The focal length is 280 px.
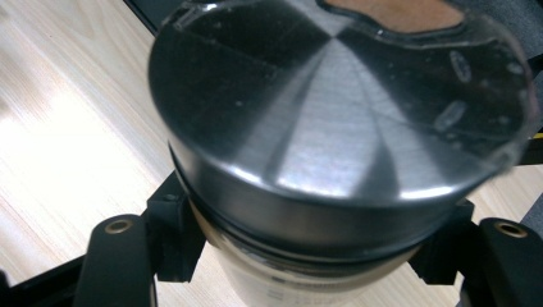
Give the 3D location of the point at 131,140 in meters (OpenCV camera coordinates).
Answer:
(-0.177, -0.017, 0.352)

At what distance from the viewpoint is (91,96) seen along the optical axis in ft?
1.145

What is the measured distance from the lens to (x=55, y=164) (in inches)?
13.42

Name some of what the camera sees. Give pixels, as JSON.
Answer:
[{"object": "brushed metal lid", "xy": [340, 120]}]

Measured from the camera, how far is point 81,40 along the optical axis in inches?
13.72

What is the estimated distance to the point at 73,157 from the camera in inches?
13.59

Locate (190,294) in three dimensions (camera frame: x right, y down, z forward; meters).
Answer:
(-0.102, 0.179, 0.349)

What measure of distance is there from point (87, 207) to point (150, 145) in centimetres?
10.9

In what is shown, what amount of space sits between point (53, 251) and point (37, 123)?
157 millimetres

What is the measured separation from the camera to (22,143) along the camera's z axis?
33.5cm

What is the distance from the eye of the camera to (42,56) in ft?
1.125

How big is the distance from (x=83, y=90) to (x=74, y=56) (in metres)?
0.043

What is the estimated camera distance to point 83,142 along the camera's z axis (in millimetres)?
348

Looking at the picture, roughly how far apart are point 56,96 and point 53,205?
13.5cm

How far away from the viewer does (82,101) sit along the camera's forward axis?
0.348m
